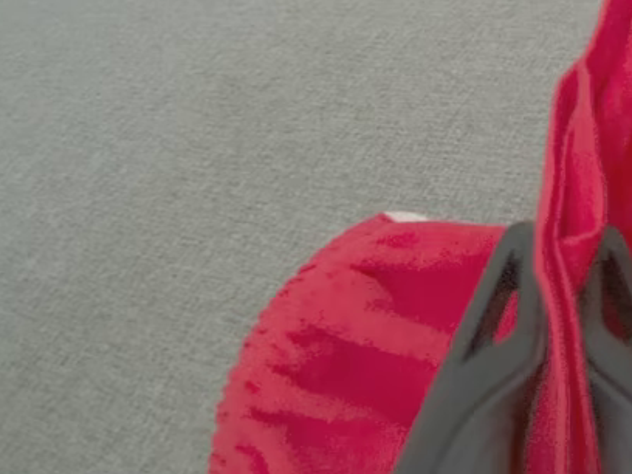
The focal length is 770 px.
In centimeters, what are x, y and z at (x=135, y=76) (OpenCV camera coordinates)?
(-7.7, -7.1, 36.8)

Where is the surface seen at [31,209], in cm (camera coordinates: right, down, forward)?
(-10.2, -1.2, 32.8)

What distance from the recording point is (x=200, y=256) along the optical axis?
0.267 meters

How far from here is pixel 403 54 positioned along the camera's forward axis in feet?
0.979

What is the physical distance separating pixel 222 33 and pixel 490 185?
185 millimetres

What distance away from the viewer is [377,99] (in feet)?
0.931

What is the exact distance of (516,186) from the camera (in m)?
0.225

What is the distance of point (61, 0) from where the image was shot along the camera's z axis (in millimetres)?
481

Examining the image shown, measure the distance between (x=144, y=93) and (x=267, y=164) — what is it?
95mm

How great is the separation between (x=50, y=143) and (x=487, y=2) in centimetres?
18.9

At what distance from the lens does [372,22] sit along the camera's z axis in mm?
327

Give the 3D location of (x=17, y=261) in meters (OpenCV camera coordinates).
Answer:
(-0.099, 0.007, 0.310)

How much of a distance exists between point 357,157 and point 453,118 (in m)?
0.035

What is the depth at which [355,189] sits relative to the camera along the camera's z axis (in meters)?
0.257

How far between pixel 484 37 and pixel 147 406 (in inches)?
6.58

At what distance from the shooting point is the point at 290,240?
0.833 feet

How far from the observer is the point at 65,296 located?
285mm
